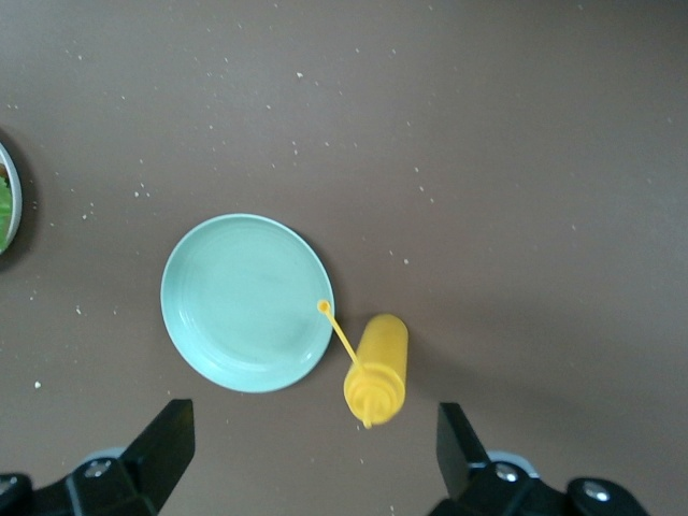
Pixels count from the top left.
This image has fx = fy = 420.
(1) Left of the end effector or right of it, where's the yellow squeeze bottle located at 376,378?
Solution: Right.
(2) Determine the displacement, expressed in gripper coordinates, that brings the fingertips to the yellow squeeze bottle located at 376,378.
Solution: Right: 1.4 inches; down: 1.8 inches; forward: 5.5 inches.
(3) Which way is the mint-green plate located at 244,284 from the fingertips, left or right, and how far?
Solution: Left: 4.0 inches.
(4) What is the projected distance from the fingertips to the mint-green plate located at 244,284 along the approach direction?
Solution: 12.0 inches.
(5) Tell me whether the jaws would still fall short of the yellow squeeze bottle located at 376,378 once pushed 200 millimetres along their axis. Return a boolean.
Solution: False
